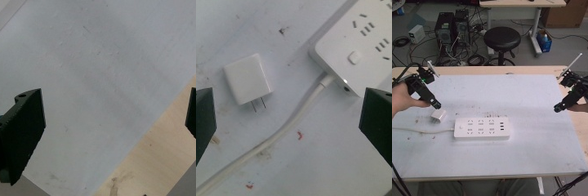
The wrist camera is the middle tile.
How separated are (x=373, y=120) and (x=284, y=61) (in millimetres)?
161

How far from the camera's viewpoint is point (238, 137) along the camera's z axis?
0.796ft

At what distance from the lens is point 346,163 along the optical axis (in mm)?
267

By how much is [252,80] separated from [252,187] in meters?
0.147

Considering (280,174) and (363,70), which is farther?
(280,174)

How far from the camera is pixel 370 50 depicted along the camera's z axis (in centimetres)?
22.8

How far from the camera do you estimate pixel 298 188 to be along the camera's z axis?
26.0 centimetres

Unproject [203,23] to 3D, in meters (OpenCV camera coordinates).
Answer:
(-0.114, -0.095, 0.225)

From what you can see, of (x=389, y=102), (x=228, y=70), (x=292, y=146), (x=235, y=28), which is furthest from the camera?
(x=292, y=146)

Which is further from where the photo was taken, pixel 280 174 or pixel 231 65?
pixel 280 174

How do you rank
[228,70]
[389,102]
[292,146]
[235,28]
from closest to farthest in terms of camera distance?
1. [389,102]
2. [228,70]
3. [235,28]
4. [292,146]

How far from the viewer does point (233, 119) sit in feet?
0.787

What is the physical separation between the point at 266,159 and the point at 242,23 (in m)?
0.181

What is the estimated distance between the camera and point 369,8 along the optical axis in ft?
0.736

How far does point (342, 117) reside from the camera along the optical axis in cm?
26.0

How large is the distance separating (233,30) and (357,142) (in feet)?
0.721

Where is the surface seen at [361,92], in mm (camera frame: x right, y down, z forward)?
(78, -7, 232)

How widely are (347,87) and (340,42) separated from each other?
5.4 centimetres

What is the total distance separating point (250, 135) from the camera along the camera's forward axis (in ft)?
0.803

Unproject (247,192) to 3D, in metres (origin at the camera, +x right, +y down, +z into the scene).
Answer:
(-0.063, 0.128, 0.251)

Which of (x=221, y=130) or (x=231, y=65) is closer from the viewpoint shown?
(x=231, y=65)

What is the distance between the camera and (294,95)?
24.9cm

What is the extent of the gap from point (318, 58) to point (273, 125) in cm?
10.2
